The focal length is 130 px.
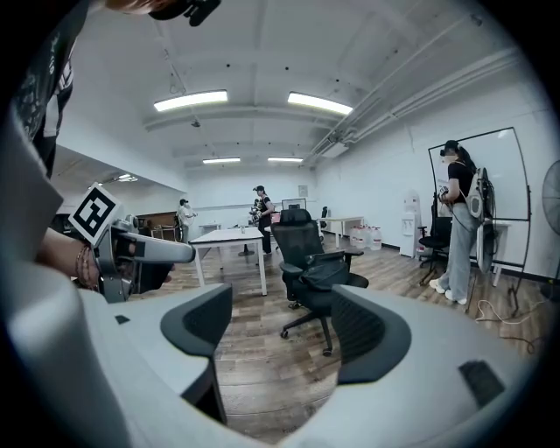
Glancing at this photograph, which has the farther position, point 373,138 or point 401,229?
point 373,138

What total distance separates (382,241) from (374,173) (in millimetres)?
1771

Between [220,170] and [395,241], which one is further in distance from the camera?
[220,170]

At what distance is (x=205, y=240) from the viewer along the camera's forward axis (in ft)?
4.609

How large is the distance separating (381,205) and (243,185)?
5.078 metres

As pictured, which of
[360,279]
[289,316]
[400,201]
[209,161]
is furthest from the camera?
[209,161]

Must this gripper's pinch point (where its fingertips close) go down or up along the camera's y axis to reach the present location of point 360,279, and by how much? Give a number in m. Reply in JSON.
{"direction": "down", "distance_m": 0.407}

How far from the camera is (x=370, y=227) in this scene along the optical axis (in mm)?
3007

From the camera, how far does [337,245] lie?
3.319m

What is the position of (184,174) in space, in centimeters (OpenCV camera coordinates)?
(-406.2, -186.2, 476.3)

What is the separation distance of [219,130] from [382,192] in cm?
481.7

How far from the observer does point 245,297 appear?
58.40 inches

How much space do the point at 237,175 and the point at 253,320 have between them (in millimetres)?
5476

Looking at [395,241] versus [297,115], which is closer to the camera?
[395,241]

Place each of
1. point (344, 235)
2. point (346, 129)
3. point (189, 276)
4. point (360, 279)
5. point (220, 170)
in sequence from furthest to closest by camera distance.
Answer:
point (220, 170)
point (344, 235)
point (346, 129)
point (189, 276)
point (360, 279)

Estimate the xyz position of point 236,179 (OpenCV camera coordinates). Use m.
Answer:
(-1.861, -1.674, 5.477)

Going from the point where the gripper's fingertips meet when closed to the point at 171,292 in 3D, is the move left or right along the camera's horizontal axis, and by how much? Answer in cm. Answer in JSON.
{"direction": "left", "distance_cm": 158.1}

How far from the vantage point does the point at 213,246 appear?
1.357 meters

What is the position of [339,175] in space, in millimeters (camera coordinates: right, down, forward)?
(2213, -1565, 4451)

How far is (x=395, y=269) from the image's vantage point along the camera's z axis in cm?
163.4

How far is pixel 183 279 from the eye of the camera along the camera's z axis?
1891 millimetres

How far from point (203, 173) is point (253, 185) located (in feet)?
7.557

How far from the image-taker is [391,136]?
2243 millimetres

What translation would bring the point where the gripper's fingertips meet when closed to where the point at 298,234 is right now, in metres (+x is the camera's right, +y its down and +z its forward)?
(0.207, 0.111, 1.235)

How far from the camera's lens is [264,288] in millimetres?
1529

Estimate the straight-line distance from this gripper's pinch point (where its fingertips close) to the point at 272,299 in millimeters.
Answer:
1627

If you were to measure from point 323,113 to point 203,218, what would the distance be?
5.804m
